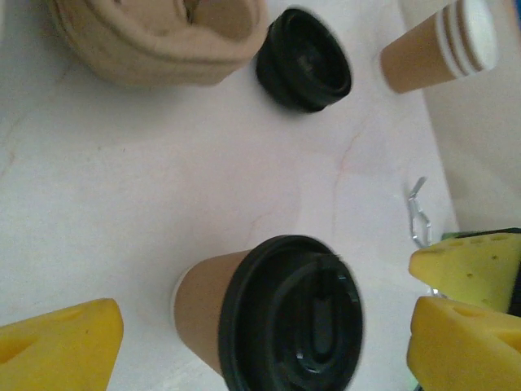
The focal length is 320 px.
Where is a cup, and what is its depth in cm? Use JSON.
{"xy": [453, 45], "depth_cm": 34.4}
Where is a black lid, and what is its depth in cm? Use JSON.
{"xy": [290, 327], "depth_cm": 14.0}
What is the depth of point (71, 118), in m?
0.19
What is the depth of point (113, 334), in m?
0.09
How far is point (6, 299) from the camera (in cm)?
15.9
